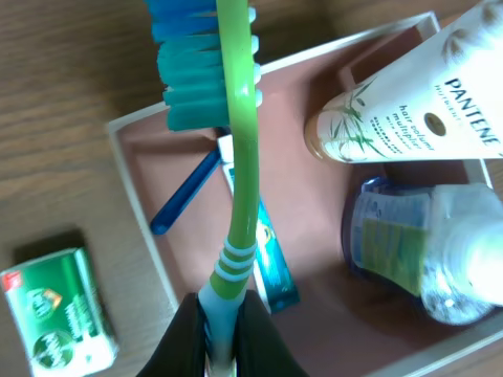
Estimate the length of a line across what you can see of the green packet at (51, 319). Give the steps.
Actual span ≈ 5.4 cm
Edges: (19, 330), (98, 304)
Span in pixels = √((98 − 19)² + (330 − 304)²) = 83 px
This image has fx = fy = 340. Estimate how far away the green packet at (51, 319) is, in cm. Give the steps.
Distance = focal length × actual span / span in pixels = 340 × 5.4 / 83 = 22.1 cm
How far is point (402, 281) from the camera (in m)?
0.204
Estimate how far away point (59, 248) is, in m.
0.257
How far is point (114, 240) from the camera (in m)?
0.261
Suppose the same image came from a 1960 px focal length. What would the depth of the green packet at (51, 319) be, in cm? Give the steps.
Distance = focal length × actual span / span in pixels = 1960 × 5.4 / 83 = 127.5 cm
